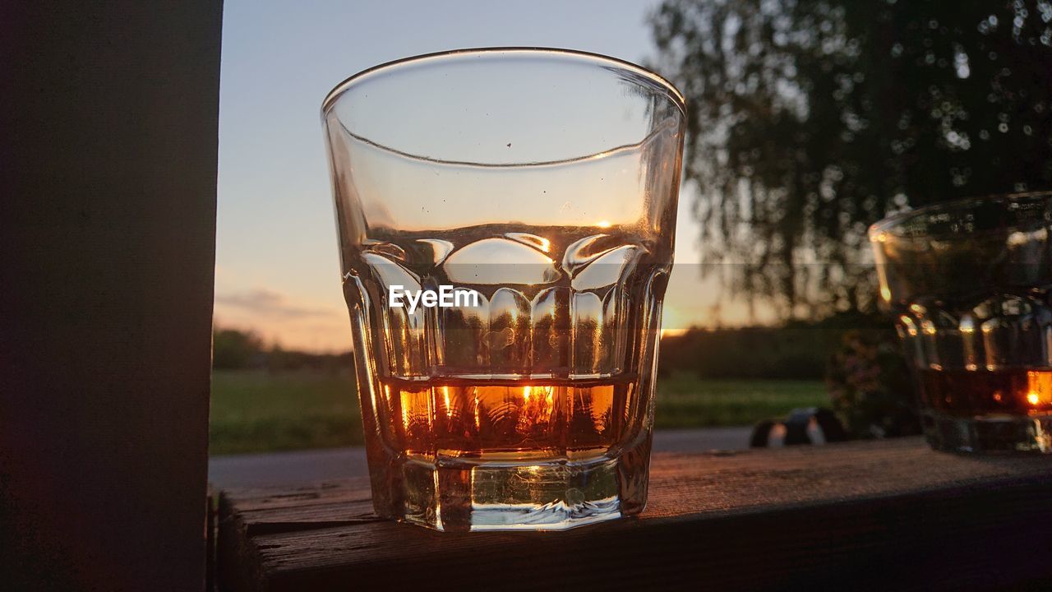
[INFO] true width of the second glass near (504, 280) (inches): 2.8
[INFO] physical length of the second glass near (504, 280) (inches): 4.2
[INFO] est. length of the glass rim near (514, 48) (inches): 3.0
